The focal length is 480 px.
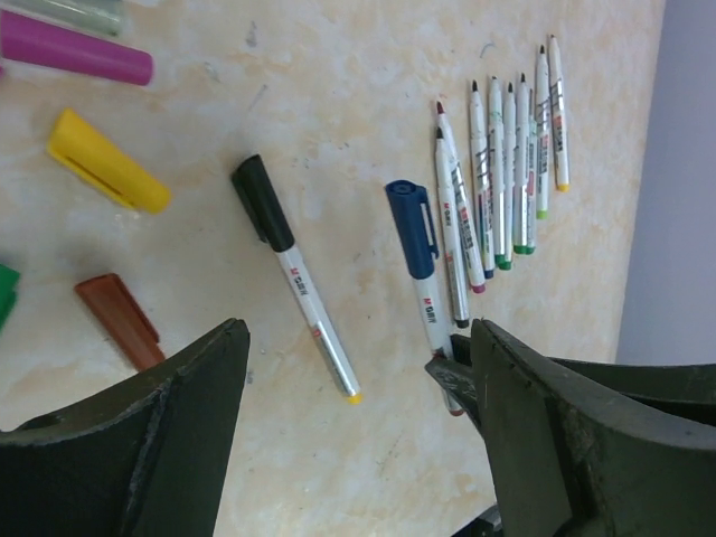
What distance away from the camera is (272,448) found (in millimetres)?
233

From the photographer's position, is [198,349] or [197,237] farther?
[197,237]

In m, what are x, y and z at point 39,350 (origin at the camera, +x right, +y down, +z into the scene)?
(-0.103, 0.027, 0.155)

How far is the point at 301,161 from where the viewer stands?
0.22m

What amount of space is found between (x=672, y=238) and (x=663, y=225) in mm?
22

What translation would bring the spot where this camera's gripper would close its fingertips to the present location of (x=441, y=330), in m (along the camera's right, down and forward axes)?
(0.037, 0.008, 0.065)

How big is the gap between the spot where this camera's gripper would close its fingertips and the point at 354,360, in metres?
0.12

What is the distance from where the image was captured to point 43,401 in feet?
0.52

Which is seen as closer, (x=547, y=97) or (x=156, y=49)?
(x=156, y=49)

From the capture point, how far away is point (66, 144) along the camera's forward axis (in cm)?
14.5

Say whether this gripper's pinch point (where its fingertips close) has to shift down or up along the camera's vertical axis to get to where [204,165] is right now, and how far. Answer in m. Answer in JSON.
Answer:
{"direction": "up", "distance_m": 0.060}

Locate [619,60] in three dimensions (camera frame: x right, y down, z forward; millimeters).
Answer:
(278, -221, 510)

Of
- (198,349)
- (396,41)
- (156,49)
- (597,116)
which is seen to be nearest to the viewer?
(198,349)

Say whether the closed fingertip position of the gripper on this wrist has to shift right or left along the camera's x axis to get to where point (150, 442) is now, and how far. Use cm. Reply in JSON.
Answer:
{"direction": "left", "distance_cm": 3.5}

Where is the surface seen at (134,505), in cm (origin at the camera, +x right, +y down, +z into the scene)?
(-3.5, 3.7, 7.5)

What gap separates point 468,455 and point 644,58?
51.2 cm

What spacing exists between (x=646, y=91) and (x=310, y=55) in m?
0.55

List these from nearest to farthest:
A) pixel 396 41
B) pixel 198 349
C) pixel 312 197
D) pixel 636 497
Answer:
pixel 636 497 < pixel 198 349 < pixel 312 197 < pixel 396 41

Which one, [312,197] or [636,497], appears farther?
[312,197]

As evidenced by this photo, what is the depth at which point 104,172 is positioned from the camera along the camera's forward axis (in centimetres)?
15.5

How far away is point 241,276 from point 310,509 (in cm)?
13.8

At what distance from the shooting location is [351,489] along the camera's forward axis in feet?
0.92

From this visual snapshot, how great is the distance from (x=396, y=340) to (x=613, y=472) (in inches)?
8.92

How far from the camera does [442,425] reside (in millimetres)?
345

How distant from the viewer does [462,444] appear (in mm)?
371

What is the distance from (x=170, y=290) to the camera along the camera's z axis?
7.27 inches

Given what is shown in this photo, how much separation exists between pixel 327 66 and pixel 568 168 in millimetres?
306
